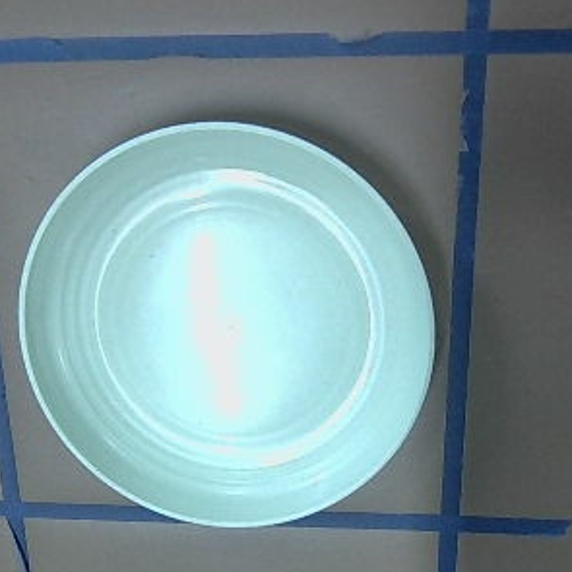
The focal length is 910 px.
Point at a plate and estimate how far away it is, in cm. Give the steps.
Position in the image: (225, 317)
Edges: (20, 324), (433, 324)
Size in pixels = 433 - 20 = 413 px
Real size ~ 19.5 cm
Distance from the camera = focal length * real size / size in pixels = 910 * 19.5 / 413 = 43.0 cm
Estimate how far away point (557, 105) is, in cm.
39.8
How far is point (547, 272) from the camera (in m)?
0.425
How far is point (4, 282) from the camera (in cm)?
45.1
